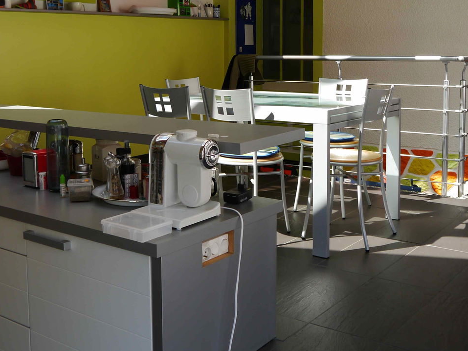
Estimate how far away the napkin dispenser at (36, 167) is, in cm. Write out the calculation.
Edges: (37, 149), (38, 189)
Actual size ≈ 16.1 cm
Apparent size = √((38 − 37)² + (189 − 149)²) = 40 px
Focal length ≈ 630 px
Distance from the camera = focal length × actual size ÷ apparent size = 630 × 16.1 ÷ 40 = 253.6 cm
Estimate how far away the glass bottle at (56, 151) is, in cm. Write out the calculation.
Edges: (56, 119), (59, 191)
Actual size ≈ 27.9 cm
Apparent size = √((59 − 56)² + (191 − 119)²) = 72 px
Distance from the camera = focal length × actual size ÷ apparent size = 630 × 27.9 ÷ 72 = 244.1 cm
